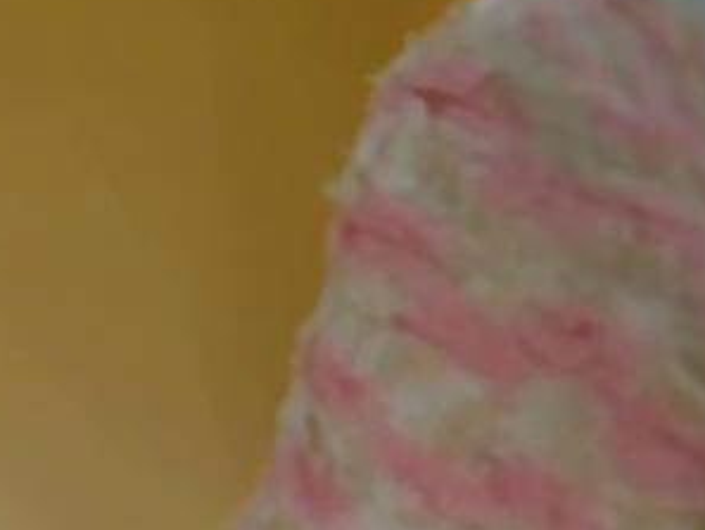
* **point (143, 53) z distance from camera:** 7.8 in
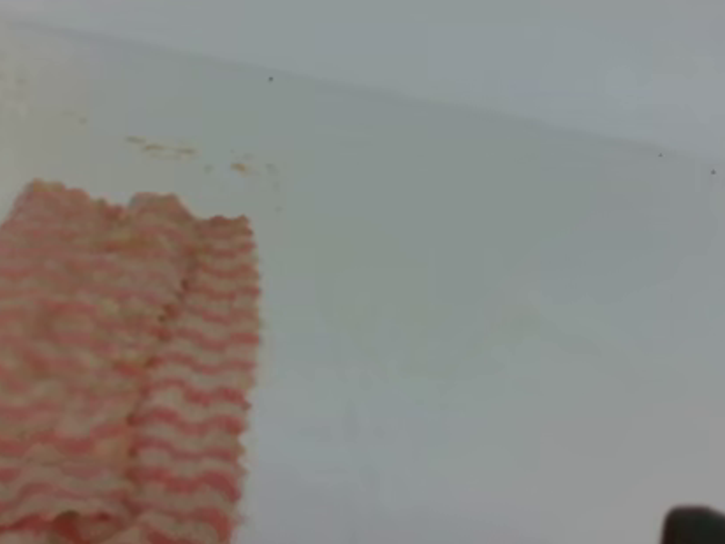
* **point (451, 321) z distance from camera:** 17.2 in
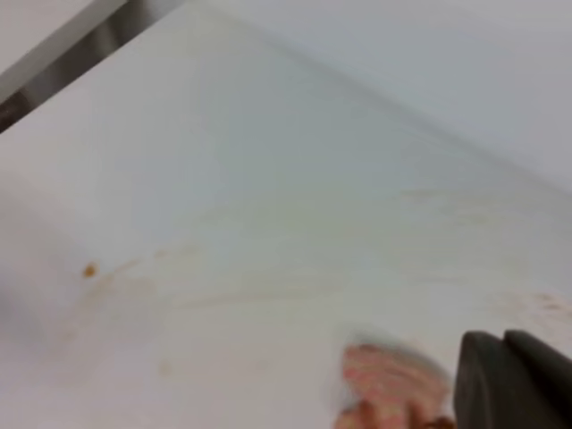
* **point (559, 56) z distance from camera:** 17.1 in
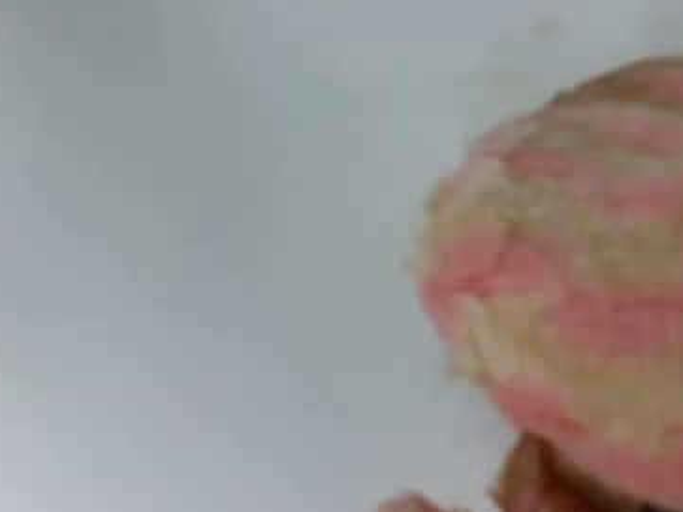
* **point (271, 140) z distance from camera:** 7.8 in
